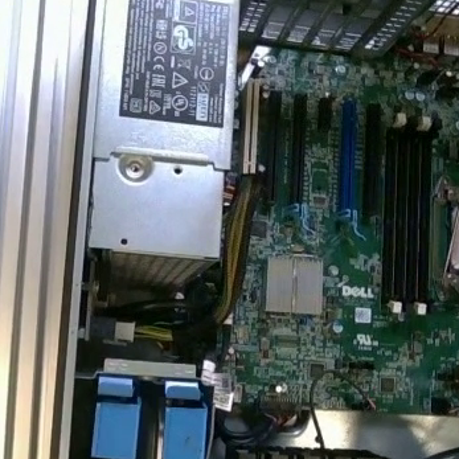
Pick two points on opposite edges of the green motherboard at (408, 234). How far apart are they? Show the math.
Physical size ~ 28.0 cm
Edge pixels: (398, 413), (418, 61)
Size in the image = sqrt((418 - 398)**2 + (413 - 61)**2) = 353 px
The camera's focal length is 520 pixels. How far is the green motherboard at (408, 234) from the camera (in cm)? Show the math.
Distance = focal length * physical size / size in the image = 520 * 28.0 / 353 = 41.2 cm
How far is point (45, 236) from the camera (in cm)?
40.6
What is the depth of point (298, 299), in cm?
38.9
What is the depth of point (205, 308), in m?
0.321
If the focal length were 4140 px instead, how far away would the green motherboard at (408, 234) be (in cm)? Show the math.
Distance = focal length * physical size / size in the image = 4140 * 28.0 / 353 = 328.4 cm
